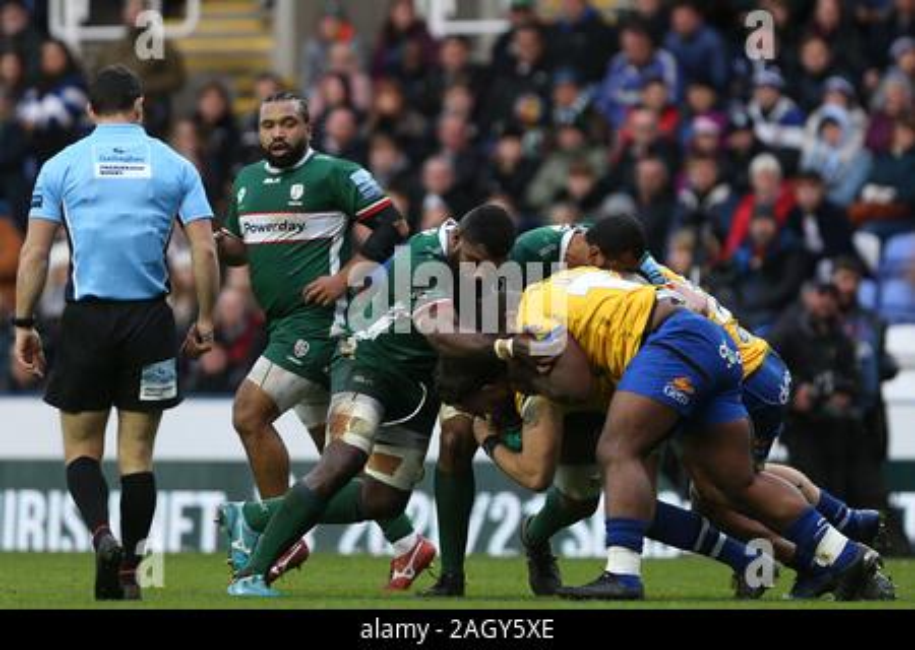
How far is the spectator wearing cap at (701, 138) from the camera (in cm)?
2017.2
